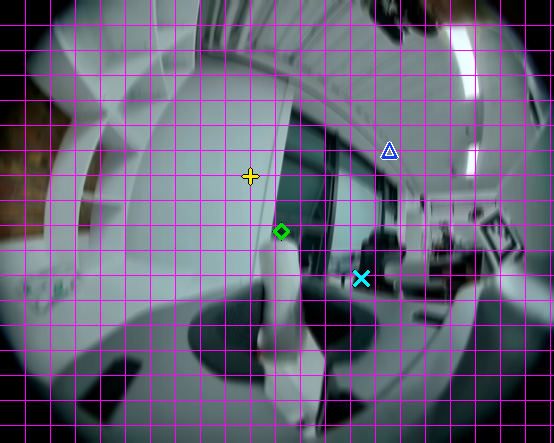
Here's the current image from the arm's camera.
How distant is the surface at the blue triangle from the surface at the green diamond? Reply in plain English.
Roughly 8.4 ft in a straight line.
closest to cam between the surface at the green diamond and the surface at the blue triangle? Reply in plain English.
The surface at the green diamond, I think.
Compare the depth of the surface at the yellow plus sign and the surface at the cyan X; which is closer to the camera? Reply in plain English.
The surface at the yellow plus sign, I think.
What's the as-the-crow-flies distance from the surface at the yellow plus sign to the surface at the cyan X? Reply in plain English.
It's about 5.0 ft.
